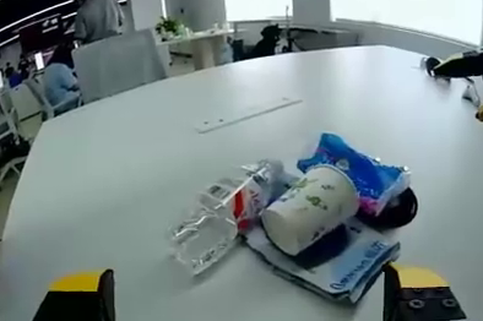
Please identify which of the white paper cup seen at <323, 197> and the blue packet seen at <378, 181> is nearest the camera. It looks like the white paper cup is nearer.
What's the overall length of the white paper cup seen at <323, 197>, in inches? Probably 3.9 in.
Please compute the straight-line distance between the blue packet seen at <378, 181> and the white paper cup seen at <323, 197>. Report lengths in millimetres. 103 mm
